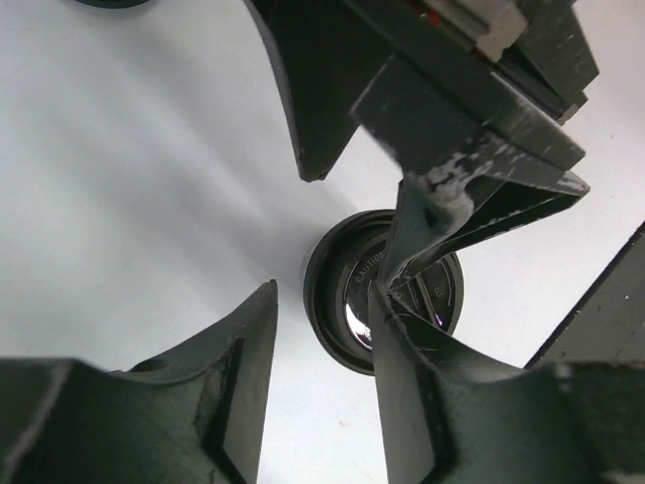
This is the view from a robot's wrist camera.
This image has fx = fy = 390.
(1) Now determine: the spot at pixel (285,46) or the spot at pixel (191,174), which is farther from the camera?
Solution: spot at pixel (191,174)
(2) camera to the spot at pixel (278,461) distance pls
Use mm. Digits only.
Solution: 293
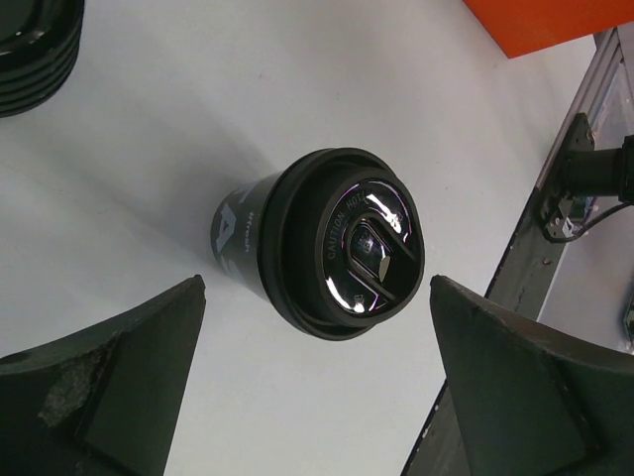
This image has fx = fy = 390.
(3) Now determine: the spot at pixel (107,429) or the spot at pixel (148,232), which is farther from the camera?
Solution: spot at pixel (148,232)
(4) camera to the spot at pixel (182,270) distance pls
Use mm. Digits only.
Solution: 235
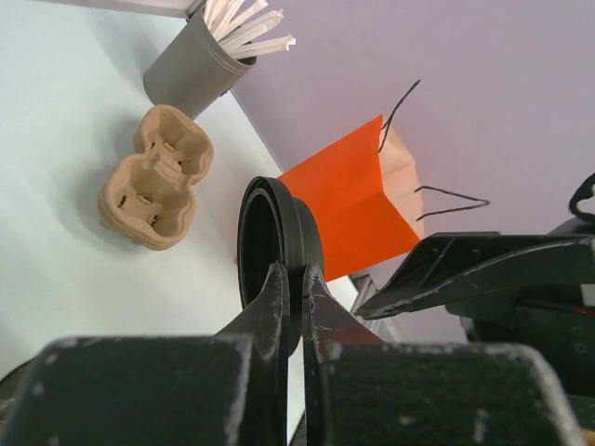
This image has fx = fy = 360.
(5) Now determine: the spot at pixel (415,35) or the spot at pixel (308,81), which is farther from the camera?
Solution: spot at pixel (308,81)
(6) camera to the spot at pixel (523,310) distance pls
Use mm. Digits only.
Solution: 217
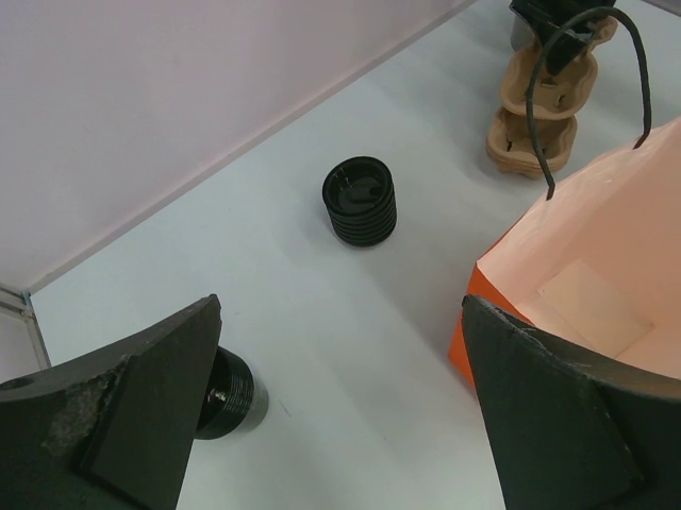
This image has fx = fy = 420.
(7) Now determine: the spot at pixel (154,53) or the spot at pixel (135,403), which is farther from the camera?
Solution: spot at pixel (154,53)
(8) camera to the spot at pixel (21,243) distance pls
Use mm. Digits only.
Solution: 597
